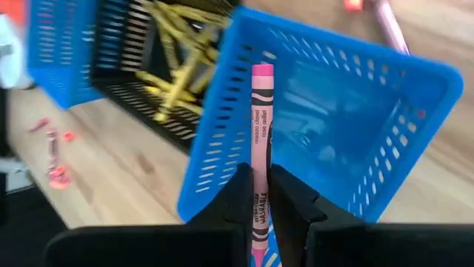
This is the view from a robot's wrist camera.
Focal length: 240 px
With the black basket at (127, 53) as the goal, is the required motion of the pink crayon at (262, 70) to the left or to the right in the image? -> left
Suppose the gripper doesn't move. Would the blue basket at (61, 18) need to move left to come in line with it? Reply YES or NO. -> NO
Measured from the pink crayon at (262, 70), is the blue basket at (61, 18) up or down in the camera frame? -> up
In the camera frame, which vertical direction should the end effector take to move away from the black basket at (127, 53): up or down? -> down
If the pink crayon at (262, 70) stays put, does the black basket at (127, 53) need a nudge closer to the camera or farther from the camera to meet it? -> closer
